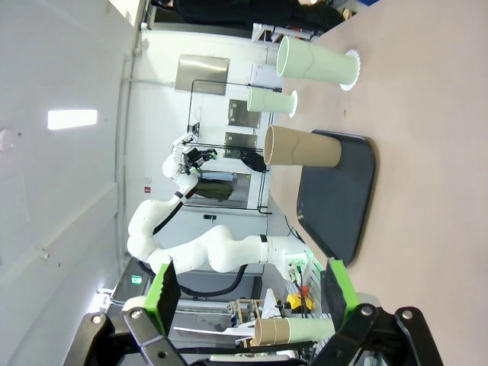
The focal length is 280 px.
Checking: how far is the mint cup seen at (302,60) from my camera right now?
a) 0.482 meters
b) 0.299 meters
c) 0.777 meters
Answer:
a) 0.482 meters
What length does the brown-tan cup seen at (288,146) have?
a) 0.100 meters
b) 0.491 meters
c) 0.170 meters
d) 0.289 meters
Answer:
c) 0.170 meters
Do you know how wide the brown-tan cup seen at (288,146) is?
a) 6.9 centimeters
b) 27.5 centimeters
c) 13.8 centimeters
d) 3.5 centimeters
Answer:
a) 6.9 centimeters
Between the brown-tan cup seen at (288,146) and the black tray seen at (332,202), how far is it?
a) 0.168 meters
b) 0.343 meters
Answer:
a) 0.168 meters
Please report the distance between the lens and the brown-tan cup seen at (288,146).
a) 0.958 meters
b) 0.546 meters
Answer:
b) 0.546 meters
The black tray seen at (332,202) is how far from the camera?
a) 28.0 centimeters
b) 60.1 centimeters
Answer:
b) 60.1 centimeters
